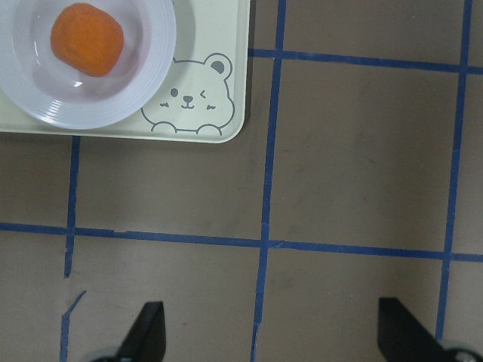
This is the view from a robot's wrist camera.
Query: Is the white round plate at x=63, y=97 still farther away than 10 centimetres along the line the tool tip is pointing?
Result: Yes
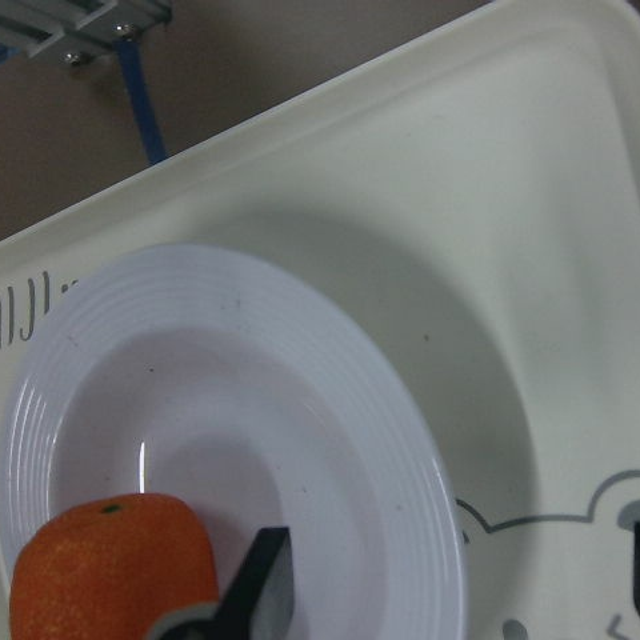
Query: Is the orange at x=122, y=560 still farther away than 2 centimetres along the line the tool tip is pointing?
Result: Yes
